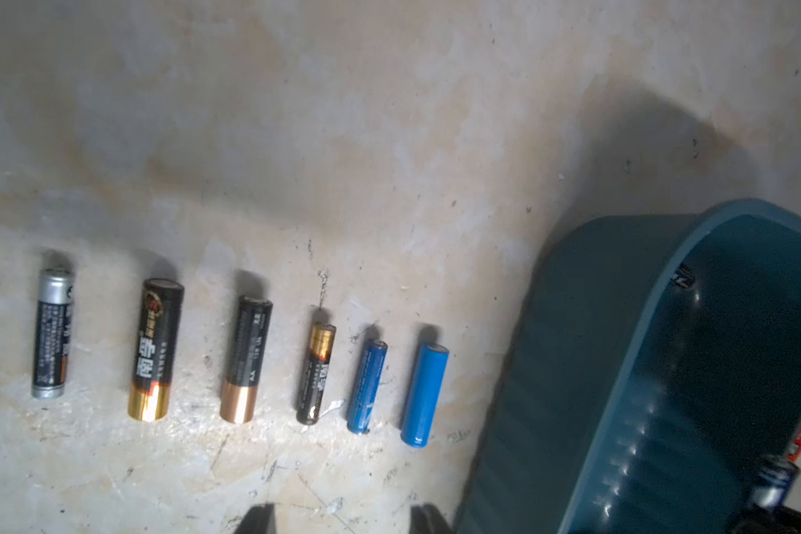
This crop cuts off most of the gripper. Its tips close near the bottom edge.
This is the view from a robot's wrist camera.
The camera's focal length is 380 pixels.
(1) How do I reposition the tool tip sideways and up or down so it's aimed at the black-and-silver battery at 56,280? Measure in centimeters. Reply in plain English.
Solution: For the TCP to aim directly at the black-and-silver battery at 56,280, the required in-plane correction is 9.8 centimetres to the left and 3.8 centimetres up.
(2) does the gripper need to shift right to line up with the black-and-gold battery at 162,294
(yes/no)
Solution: no
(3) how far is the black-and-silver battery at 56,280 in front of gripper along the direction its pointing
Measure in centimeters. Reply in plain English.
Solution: Counting only the direction the gripper points, the black-and-silver battery at 56,280 is ahead of the jaw tips by 5.4 centimetres.
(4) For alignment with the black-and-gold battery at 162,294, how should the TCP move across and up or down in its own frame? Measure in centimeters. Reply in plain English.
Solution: The sideways and vertical offset from the gripper's axis to the black-and-gold battery at 162,294 is 6.7 centimetres to the left and 3.1 centimetres up.
